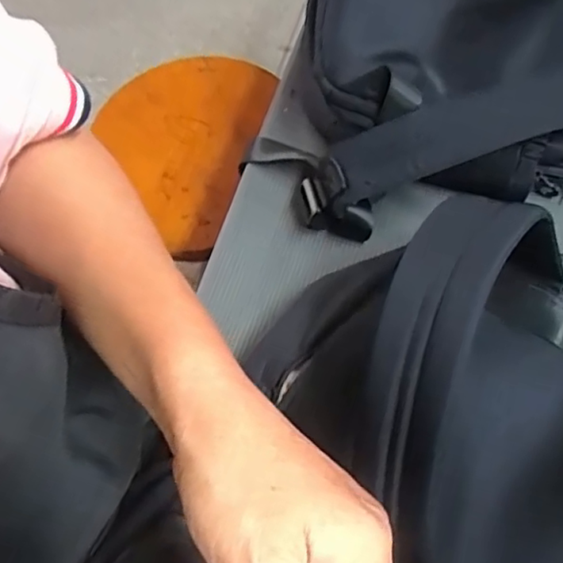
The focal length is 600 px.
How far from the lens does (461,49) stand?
48.7cm

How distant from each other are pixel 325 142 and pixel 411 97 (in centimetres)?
9.5

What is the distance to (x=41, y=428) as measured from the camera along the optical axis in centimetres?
21.6

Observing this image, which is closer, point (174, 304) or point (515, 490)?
point (174, 304)

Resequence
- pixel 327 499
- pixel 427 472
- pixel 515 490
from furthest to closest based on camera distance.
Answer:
pixel 515 490 > pixel 427 472 > pixel 327 499

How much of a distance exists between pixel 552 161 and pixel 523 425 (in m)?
0.200

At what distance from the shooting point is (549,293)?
1.148 feet

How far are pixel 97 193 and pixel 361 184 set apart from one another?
19.2 cm

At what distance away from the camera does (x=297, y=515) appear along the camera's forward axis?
179mm

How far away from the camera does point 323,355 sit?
1.214ft

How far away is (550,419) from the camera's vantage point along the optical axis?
33.6cm

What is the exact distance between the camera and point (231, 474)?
0.610ft

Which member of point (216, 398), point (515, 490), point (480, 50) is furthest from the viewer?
point (480, 50)

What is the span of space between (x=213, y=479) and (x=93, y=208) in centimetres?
13.5

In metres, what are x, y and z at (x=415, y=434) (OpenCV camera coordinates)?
(0.065, 0.073, 0.278)

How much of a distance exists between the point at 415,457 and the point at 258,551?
0.414 ft

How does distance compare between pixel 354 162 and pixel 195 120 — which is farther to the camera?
pixel 195 120

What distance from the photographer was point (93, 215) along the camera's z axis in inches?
10.43

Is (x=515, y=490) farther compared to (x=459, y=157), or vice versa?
(x=459, y=157)

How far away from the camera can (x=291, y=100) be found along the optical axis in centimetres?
53.4

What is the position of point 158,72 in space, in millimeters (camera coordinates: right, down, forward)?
(-166, -292, 873)

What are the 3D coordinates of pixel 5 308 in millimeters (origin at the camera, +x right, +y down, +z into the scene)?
(-83, 9, 196)
